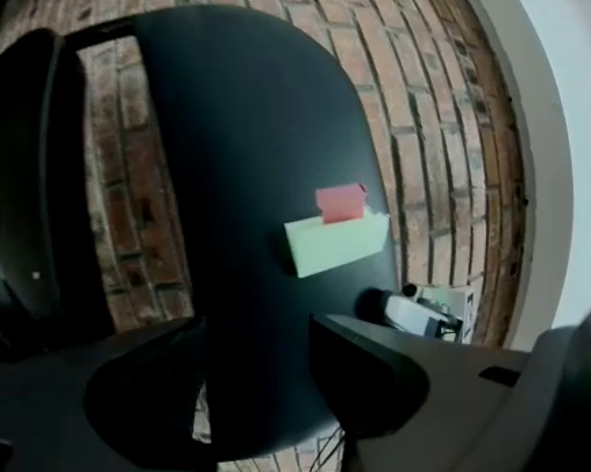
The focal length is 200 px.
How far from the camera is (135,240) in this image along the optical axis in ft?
0.806

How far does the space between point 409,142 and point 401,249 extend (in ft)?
0.545

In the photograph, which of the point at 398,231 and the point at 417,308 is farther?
the point at 398,231

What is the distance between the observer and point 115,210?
0.758 ft

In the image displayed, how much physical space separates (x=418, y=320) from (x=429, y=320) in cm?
1.3

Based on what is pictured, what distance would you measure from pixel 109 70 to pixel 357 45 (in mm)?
396

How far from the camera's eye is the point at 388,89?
26.5 cm

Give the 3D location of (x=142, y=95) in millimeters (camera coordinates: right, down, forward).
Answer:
(-213, -202, 204)

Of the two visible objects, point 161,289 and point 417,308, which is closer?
point 417,308

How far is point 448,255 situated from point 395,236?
12.9 centimetres

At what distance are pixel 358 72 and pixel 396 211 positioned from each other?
216 mm

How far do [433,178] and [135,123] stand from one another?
46.6 centimetres

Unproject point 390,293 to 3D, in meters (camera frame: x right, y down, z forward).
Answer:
(0.076, 0.046, 0.161)

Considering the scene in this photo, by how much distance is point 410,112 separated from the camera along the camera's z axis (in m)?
0.278

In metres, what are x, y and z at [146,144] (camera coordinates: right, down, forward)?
(-0.204, -0.127, 0.222)

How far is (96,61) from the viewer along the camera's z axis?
167mm

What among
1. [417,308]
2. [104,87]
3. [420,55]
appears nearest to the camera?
[417,308]

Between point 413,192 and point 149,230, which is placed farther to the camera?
point 413,192

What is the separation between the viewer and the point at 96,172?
0.213m

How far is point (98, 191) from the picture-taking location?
22.0 centimetres

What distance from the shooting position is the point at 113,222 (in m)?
0.234

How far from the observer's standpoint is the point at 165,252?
0.844 ft

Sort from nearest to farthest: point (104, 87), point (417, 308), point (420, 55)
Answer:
1. point (417, 308)
2. point (104, 87)
3. point (420, 55)
